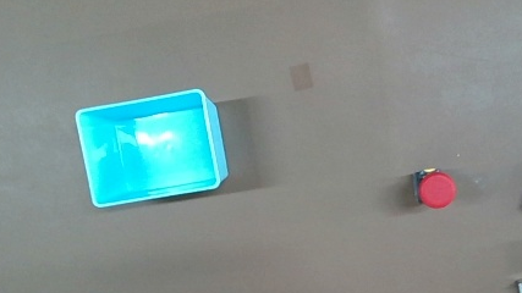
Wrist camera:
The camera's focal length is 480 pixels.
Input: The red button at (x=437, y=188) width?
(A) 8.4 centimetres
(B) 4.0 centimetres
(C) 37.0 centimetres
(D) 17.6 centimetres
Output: (B) 4.0 centimetres
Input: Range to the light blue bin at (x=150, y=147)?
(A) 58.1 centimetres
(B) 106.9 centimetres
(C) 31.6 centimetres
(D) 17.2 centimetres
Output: (A) 58.1 centimetres
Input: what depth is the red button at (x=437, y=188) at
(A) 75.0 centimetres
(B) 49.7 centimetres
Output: (B) 49.7 centimetres
